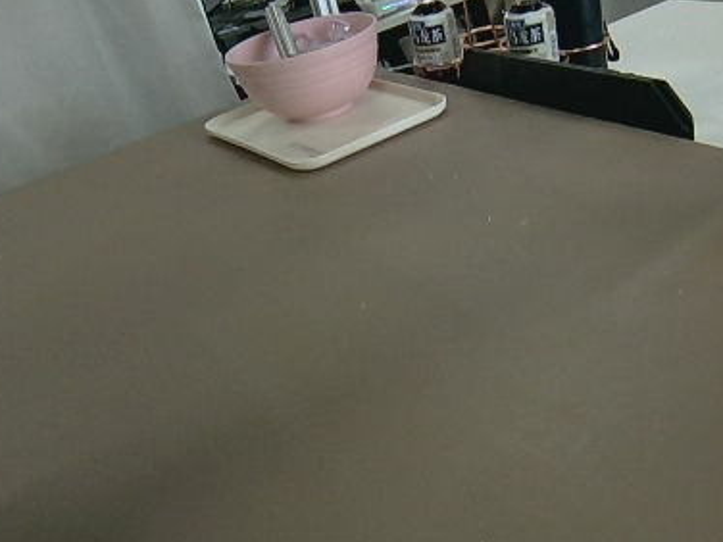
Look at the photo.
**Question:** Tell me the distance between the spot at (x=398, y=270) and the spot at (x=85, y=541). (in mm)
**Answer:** Around 330 mm

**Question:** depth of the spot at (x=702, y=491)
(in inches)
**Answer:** Around 17.4 in

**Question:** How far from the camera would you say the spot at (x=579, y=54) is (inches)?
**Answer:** Around 45.3 in

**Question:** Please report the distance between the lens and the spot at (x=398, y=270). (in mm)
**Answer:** Around 756 mm

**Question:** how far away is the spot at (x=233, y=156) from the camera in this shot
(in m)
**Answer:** Around 1.139 m

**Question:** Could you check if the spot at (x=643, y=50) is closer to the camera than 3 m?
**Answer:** Yep

